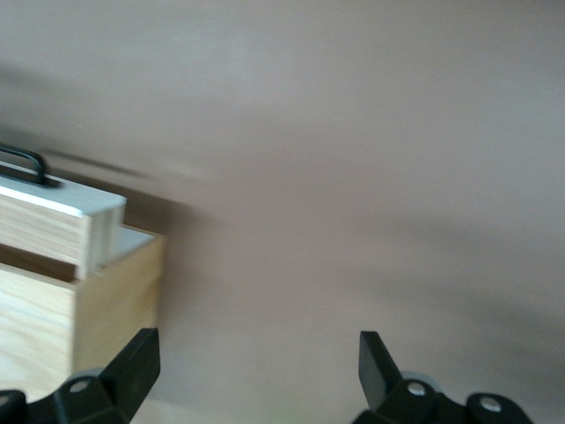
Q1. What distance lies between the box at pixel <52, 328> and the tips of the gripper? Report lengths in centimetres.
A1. 35.3 centimeters.

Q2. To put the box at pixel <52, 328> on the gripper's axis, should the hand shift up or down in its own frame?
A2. Down.

